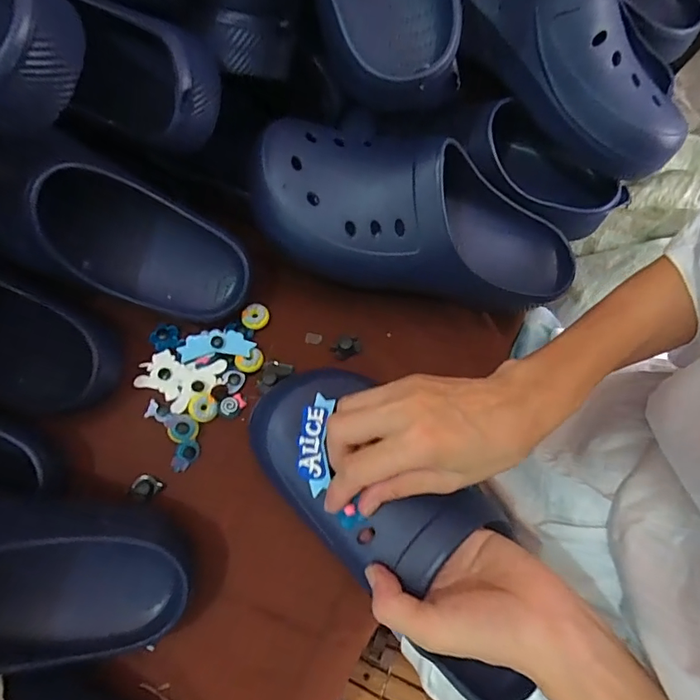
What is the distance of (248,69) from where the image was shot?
38.0 cm

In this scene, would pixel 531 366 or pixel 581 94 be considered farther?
pixel 581 94

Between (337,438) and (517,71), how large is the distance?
1.113 feet

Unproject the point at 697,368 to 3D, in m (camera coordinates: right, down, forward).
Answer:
(0.231, 0.012, 0.317)

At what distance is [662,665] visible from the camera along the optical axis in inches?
9.61

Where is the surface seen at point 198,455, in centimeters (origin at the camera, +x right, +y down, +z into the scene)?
(-12.4, 8.7, 39.3)

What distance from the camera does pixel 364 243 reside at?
14.83 inches

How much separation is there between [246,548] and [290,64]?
0.392m

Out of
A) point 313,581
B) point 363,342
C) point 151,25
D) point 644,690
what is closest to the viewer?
point 644,690

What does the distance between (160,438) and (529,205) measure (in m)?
0.376

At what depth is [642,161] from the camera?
392 mm

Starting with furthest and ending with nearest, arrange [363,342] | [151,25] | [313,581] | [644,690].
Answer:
[363,342] > [313,581] > [151,25] > [644,690]

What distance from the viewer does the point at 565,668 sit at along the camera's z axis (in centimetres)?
24.5

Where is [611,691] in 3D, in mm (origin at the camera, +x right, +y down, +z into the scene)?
(135, 176, 246)

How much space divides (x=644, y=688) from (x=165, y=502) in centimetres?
33.1

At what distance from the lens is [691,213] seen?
72.5 centimetres

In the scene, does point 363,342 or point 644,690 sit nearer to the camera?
point 644,690

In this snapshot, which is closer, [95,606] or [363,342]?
[95,606]

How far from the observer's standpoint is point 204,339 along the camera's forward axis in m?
0.409

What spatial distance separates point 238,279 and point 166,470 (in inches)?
6.58

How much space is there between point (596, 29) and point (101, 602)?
21.62 inches

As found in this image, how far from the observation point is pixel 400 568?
0.295 meters

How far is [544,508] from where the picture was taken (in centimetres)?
38.9
